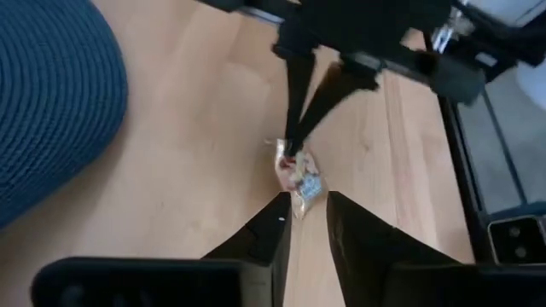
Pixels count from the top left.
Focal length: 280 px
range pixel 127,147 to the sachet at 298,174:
128 millimeters
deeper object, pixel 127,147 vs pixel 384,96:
Pixel 384,96
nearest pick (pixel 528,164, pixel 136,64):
Pixel 136,64
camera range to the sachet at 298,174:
219 millimeters
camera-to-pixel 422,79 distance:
169 millimeters
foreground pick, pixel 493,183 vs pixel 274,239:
Pixel 274,239
